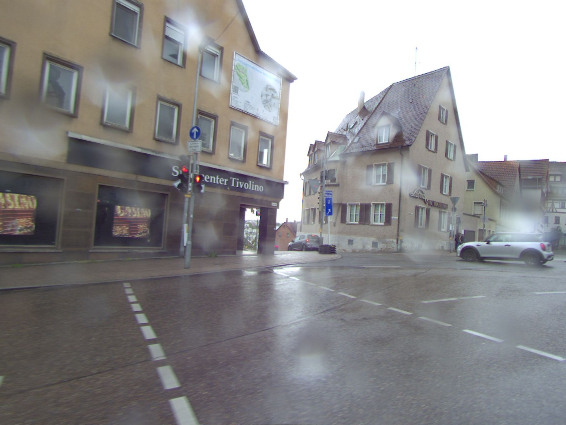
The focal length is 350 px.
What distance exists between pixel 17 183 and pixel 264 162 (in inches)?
417

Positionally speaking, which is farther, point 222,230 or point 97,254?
point 222,230

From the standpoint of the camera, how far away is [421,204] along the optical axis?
2869 cm

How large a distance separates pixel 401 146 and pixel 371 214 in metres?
5.82

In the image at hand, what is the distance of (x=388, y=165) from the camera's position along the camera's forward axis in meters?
28.1

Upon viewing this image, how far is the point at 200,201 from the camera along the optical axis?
14393 millimetres

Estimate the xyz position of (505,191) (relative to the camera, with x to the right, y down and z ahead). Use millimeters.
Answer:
(29756, -2713, 46382)

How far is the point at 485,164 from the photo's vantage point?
5080 cm

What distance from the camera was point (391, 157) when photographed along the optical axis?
2798 cm

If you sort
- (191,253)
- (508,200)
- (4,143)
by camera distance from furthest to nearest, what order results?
(508,200), (191,253), (4,143)

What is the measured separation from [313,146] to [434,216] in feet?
52.0

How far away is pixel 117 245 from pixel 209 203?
383cm

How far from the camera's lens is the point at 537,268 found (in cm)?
1251

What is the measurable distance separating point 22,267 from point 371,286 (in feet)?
79.5

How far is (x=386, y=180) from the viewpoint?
28195 millimetres

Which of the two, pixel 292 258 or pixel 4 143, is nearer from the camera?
pixel 4 143

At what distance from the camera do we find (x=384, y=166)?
2841 cm

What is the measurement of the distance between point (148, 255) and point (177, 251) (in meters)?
1.09

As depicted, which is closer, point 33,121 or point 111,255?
point 33,121

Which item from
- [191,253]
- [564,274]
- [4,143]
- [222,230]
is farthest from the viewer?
[222,230]

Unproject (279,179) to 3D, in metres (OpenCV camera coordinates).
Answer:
(-0.19, -1.65, 17.81)

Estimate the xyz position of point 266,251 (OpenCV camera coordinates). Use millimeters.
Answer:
(-845, 1894, 17719)

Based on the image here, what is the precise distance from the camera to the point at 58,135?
1073cm
